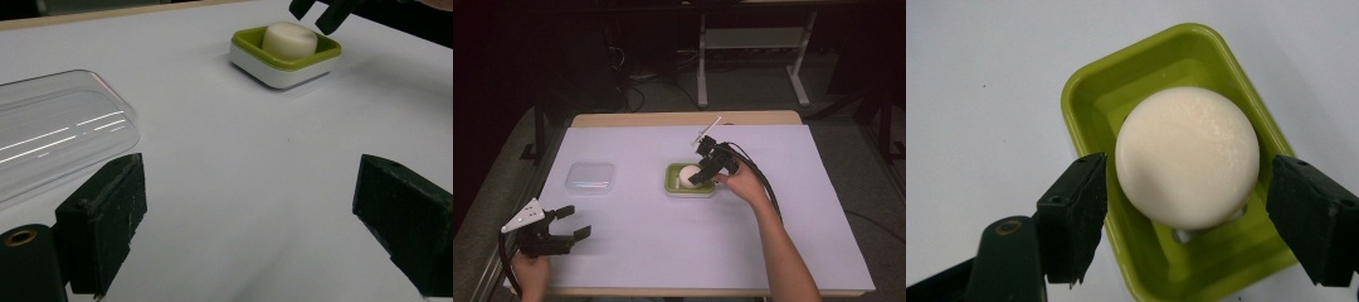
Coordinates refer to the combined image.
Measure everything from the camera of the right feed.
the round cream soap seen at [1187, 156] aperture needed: 0.063 metres
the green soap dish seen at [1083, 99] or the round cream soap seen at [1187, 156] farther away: The green soap dish
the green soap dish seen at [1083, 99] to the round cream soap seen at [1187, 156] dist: 0.072 metres
